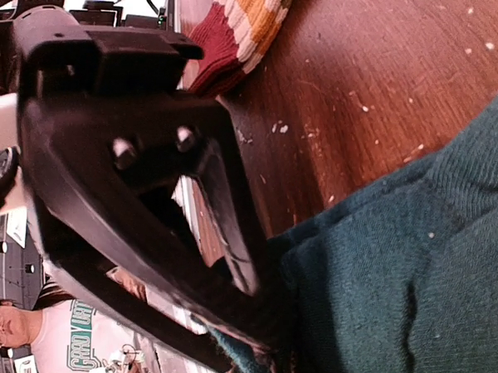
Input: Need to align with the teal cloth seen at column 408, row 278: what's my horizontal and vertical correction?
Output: 2.6 centimetres to the right, 5.2 centimetres up
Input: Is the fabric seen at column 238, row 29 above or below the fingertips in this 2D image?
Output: above
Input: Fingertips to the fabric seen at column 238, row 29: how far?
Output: 13.5 centimetres
